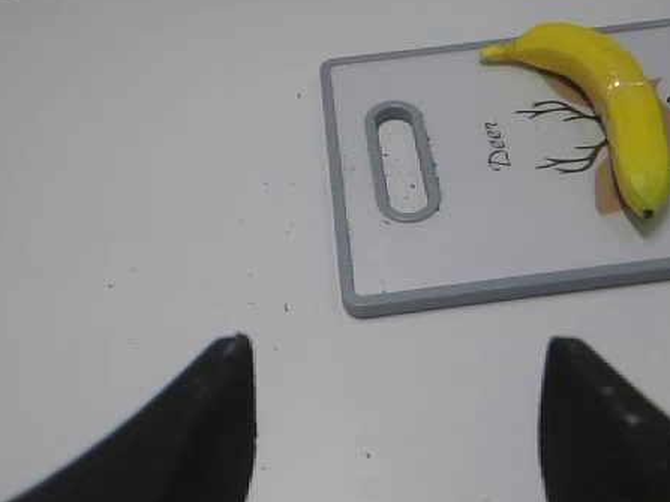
A string stretched from the point at x=573, y=496 to the point at x=104, y=48 would measure 22.1 inches.
A string stretched from the point at x=471, y=89 to the point at x=637, y=174 would measure 5.6 inches.
A string stretched from the point at x=288, y=74 to the point at x=541, y=227 would measure 9.0 inches.
